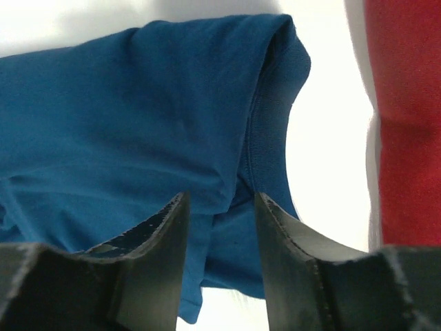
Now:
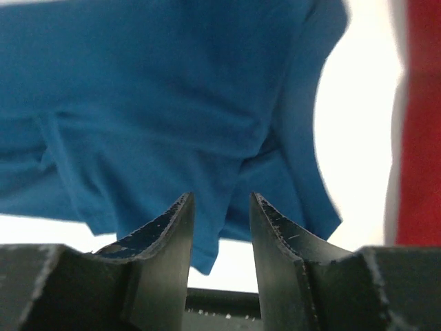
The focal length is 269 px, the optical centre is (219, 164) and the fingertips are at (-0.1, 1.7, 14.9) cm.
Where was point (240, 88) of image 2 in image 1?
[201, 145]
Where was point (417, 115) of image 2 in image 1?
[393, 164]
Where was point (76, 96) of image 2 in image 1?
[27, 160]
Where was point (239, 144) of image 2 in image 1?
[207, 201]
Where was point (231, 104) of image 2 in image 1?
[193, 161]
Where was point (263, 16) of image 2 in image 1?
[215, 72]
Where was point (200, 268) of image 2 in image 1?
[186, 318]
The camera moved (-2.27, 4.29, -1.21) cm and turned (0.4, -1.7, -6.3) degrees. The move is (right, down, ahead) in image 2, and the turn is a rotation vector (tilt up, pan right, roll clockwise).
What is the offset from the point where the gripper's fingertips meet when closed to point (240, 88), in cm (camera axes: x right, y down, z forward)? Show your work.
In image 1: (201, 145)
Lens distortion: small
Without the rotation = (201, 145) rotated by (-0.4, 1.7, 6.3) degrees = (211, 145)
Parallax in y = 145 - 88 = 57 px
Pixels from centre = 145 - 164 = -19 px
Depth = (focal length × move down - pixels from centre × move ahead) / parallax = (269 × 4.29 - (-19) × (-1.21)) / 57 = (1154.01 - 22.99) / 57 = 1131.02 / 57 = 19.8 cm
Right of the camera = (x - centre x) × depth / focal length = (240 - 219) × 19.8 / 269 = 1.5 cm
Down from the camera = (y - centre y) × depth / focal length = (88 - 164) × 19.8 / 269 = -5.6 cm
From the fingertips = (right, down, depth) - fingertips = (1.5, -5.6, 19.8) - (-0.1, 1.7, 14.9) = (1.6, -7.3, 4.9) cm
Between the fingers? no
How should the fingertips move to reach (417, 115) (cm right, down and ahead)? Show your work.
In image 1: (393, 164)
Lens distortion: small
Without the rotation = (393, 164) rotated by (-0.4, 1.7, 6.3) degrees = (403, 186)
Parallax in y = 186 - 115 = 71 px
Pixels from centre = 186 - 164 = 22 px
Depth = (focal length × move down - pixels from centre × move ahead) / parallax = (269 × 4.29 - 22 × (-1.21)) / 71 = (1154.01 - (-26.62)) / 71 = 1180.63 / 71 = 16.6 cm
Right of the camera ≈ 12.6 cm
Down from the camera ≈ -3.1 cm
From the fingertips = (right, down, depth) - fingertips = (12.6, -3.1, 16.6) - (-0.1, 1.7, 14.9) = (12.7, -4.8, 1.7) cm
Between the fingers? no
